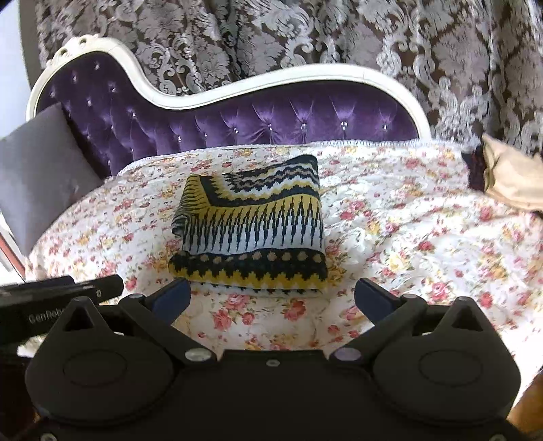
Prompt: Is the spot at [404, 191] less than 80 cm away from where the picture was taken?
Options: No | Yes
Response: Yes

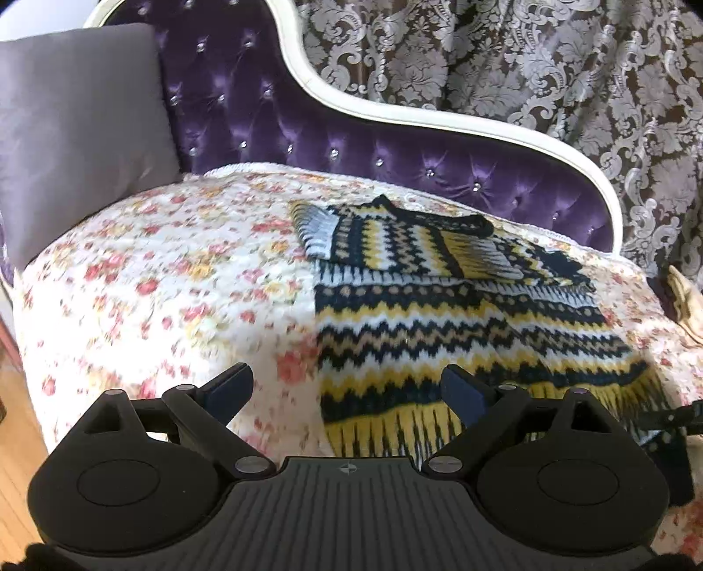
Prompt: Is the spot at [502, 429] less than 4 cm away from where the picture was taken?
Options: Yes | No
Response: No

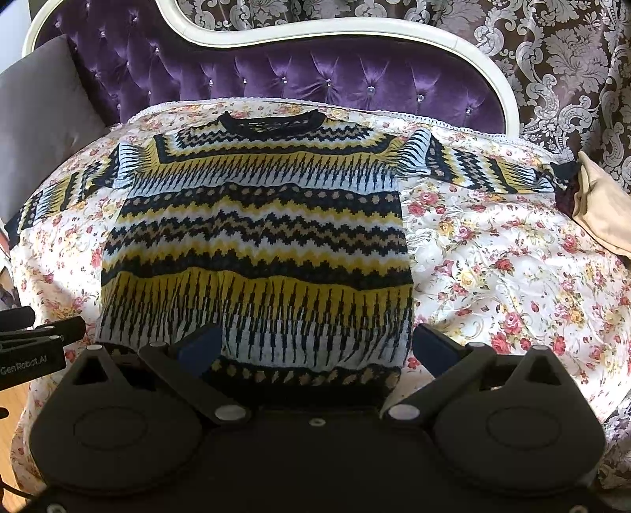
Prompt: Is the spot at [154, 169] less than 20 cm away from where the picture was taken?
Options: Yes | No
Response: No

